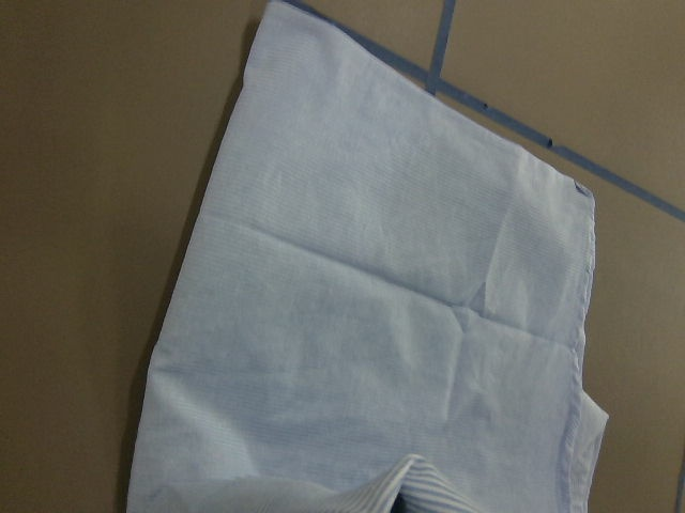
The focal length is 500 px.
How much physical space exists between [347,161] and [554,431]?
0.988ft

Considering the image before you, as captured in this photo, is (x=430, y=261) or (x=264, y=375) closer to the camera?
(x=264, y=375)

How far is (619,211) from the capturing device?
46.5 cm

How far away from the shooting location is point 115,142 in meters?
0.267

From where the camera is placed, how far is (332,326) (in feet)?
1.042

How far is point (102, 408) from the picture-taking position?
0.266 meters

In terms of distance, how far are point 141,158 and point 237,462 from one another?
180mm

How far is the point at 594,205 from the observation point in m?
0.445

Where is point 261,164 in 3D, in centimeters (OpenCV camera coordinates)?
(-4.9, -5.8, 29.9)

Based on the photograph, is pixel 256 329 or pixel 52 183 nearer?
pixel 52 183

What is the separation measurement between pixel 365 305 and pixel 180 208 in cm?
13.2

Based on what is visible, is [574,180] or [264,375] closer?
[264,375]

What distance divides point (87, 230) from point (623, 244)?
0.451 m

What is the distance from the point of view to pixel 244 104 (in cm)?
29.6

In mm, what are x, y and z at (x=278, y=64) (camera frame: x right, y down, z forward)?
(-39, -119, 304)

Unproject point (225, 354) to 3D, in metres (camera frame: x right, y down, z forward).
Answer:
(-0.068, 0.055, 0.286)

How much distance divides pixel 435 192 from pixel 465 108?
7.1 centimetres

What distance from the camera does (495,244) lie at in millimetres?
381

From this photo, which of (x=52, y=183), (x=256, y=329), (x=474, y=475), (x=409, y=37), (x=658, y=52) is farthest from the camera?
(x=658, y=52)

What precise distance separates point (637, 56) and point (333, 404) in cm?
43.4

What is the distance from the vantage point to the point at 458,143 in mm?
364

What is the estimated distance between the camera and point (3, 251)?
0.803 ft

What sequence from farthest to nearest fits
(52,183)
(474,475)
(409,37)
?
(474,475)
(409,37)
(52,183)
